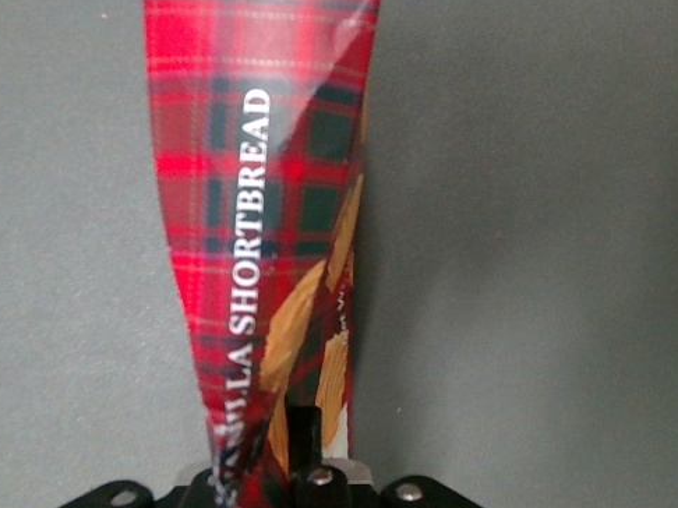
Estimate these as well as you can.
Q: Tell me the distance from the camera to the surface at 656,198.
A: Approx. 8.0 inches
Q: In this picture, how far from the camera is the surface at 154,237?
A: Approx. 7.6 inches
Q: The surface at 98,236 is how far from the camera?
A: Approx. 7.5 inches
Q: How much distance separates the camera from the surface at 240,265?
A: Approx. 3.2 inches
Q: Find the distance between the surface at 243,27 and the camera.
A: Approx. 3.0 inches
